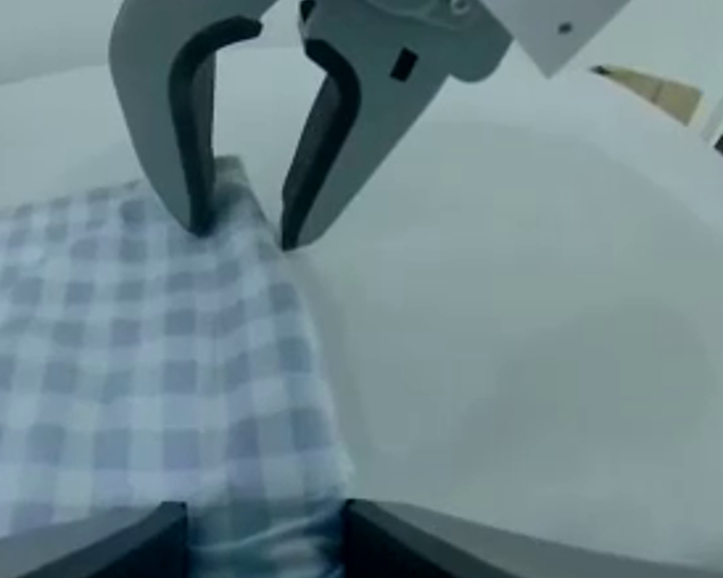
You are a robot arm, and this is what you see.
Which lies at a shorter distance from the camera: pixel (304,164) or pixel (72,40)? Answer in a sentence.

From the camera's viewpoint, the closer of pixel (304,164) and pixel (72,40) is pixel (304,164).

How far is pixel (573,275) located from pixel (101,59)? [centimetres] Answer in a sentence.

A string stretched from pixel (573,275) to pixel (101,59) would measure 51.7 centimetres.

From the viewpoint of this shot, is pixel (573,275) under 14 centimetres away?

No.

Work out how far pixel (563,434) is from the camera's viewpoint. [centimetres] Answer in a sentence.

From where the picture was taken, pixel (563,434) is about 14.6 centimetres away.

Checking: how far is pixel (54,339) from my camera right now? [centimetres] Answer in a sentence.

Looking through the camera, pixel (54,339) is about 11.0 centimetres away.

